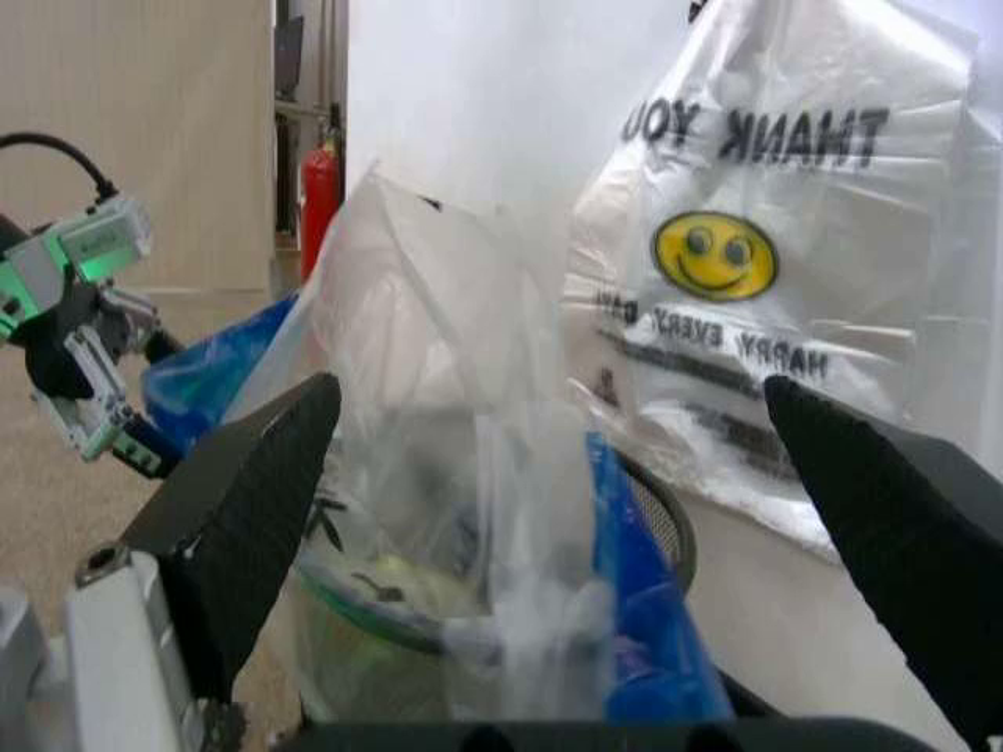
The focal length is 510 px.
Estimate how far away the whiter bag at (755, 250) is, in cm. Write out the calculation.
Actual span ≈ 30.7 cm
Edges: (578, 206), (930, 295)
Span in the image = √((930 - 578)² + (295 - 206)²) = 363 px
Distance from the camera = focal length × actual span / span in the image = 510 × 30.7 / 363 = 43.1 cm
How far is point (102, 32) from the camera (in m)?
1.696
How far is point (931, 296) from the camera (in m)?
0.363
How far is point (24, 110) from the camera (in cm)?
164.6
